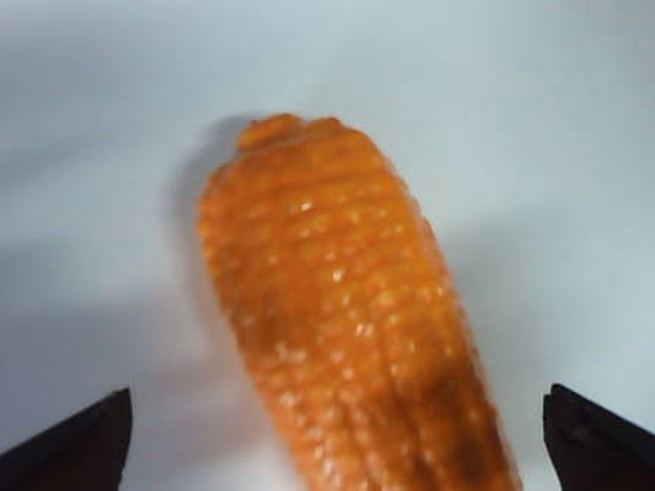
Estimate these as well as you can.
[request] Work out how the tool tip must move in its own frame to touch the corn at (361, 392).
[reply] Right: 0.2 in, up: 0.2 in and back: 0.1 in.
